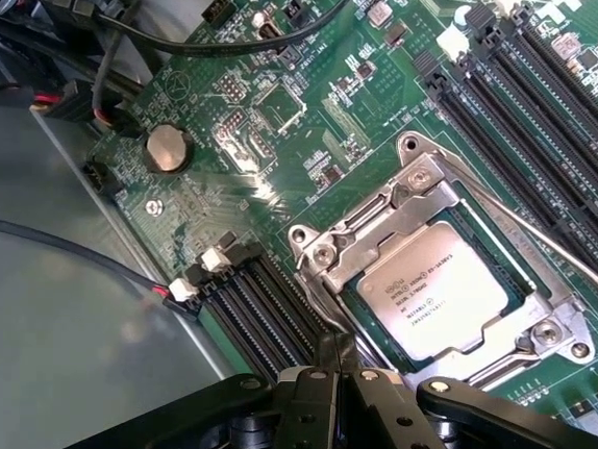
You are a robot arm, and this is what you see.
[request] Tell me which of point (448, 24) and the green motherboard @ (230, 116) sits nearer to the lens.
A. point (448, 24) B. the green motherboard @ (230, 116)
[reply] A
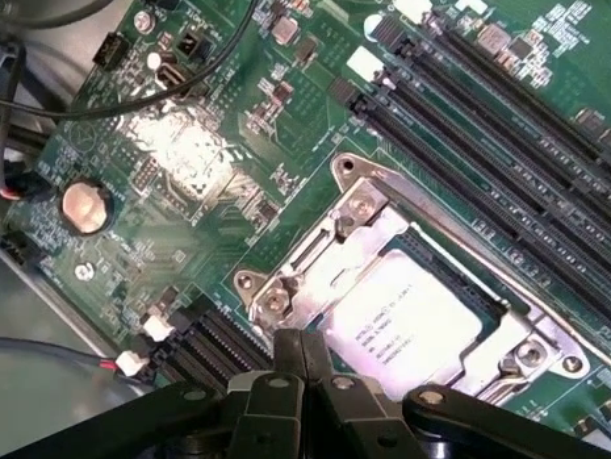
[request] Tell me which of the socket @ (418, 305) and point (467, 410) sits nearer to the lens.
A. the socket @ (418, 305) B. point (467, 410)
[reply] B
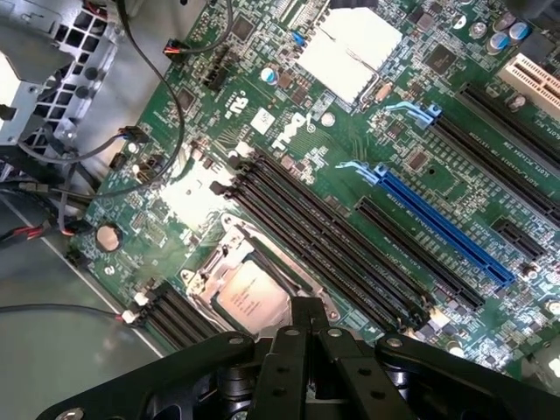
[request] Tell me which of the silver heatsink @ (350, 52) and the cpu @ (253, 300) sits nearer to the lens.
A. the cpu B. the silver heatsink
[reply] B
